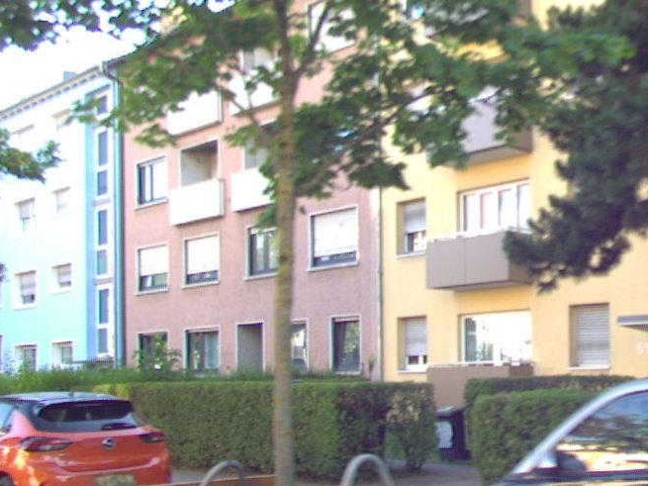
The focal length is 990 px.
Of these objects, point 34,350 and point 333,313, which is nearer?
point 333,313

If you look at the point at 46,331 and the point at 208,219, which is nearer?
the point at 208,219

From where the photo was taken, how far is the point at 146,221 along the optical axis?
34410 millimetres

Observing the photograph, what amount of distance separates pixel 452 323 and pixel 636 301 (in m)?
5.15

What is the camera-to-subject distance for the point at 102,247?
125 ft

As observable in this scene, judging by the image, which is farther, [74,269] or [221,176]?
[74,269]

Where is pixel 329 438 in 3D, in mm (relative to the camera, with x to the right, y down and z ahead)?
(85, 2615, 13635)

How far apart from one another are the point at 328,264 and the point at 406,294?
3643 mm

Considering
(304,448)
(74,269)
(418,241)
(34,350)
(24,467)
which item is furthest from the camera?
(34,350)

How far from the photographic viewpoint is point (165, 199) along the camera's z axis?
1319 inches

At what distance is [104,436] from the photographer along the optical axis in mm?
10934

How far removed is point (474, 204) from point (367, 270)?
4.00m

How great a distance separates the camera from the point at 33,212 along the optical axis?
138 ft

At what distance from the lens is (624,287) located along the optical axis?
1867cm

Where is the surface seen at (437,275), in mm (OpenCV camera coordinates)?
(2507, 671, 21772)

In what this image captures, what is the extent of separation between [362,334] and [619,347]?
813 cm

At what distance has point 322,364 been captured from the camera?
2643cm

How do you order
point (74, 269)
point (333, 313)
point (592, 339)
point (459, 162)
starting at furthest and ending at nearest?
1. point (74, 269)
2. point (333, 313)
3. point (592, 339)
4. point (459, 162)

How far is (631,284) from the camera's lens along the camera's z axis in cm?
1854

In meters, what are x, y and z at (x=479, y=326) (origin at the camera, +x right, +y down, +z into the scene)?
(3.47, 1.78, 21.97)

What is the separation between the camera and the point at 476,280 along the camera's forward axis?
820 inches

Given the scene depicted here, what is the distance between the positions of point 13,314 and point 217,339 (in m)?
13.7

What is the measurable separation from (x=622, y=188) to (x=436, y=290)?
11623 millimetres
